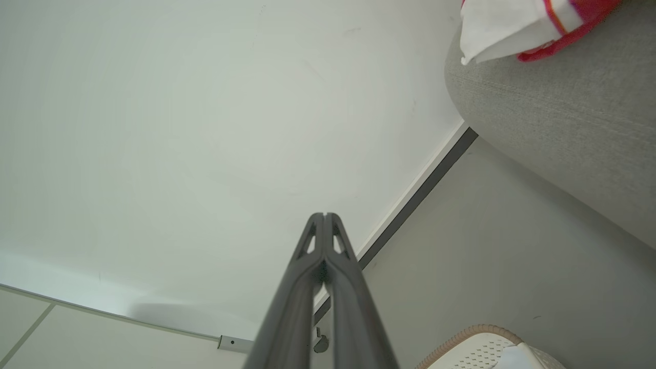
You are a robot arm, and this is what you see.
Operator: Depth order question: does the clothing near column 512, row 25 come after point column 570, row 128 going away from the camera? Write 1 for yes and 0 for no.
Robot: 0
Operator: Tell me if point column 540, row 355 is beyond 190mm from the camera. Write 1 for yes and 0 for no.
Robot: 1
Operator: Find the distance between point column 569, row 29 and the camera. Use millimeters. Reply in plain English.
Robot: Depth: 150mm.
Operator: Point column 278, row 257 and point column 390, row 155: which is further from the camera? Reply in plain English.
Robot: Looks like point column 278, row 257.
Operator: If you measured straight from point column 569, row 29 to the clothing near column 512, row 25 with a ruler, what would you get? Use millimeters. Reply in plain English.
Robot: roughly 34mm
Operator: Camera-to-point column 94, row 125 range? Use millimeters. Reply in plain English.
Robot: 579mm or so.
